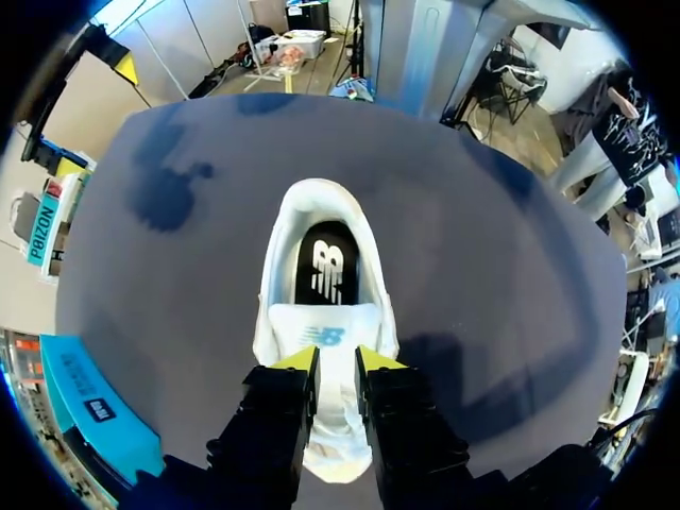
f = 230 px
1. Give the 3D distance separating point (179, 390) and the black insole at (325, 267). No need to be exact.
275 mm
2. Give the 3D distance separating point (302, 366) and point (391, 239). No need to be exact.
191 mm
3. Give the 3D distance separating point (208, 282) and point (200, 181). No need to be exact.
160 mm
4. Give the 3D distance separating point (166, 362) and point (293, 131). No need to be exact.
388 mm
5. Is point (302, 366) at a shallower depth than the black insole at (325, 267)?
yes
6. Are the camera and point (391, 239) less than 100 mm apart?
no
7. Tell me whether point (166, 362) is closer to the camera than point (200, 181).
yes
